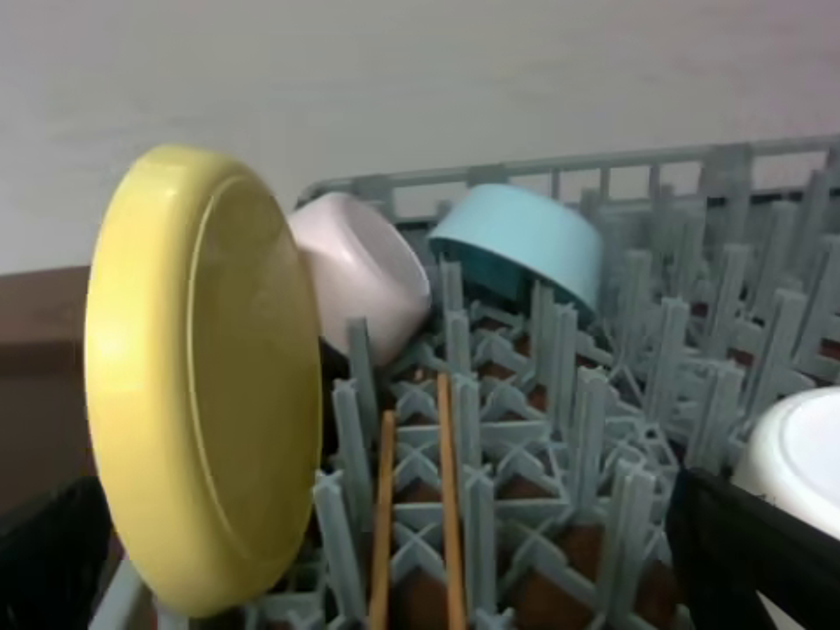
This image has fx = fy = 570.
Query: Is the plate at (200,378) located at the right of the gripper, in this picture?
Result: No.
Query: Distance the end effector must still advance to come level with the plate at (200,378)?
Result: Along the tool axis, the plate at (200,378) sits beyond the tool tip by 7.2 centimeters.
